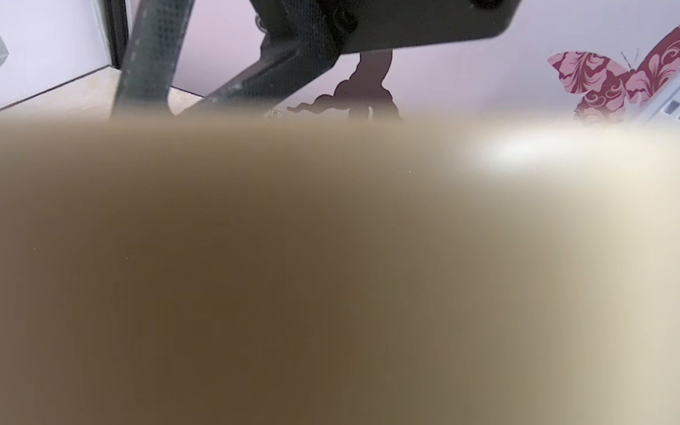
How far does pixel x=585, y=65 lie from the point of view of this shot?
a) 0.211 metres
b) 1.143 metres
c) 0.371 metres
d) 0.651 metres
d

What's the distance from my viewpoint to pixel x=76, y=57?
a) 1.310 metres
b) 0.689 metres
b

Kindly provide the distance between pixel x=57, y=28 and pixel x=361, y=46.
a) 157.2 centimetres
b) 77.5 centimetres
b

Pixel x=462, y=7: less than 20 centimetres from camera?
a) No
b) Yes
b

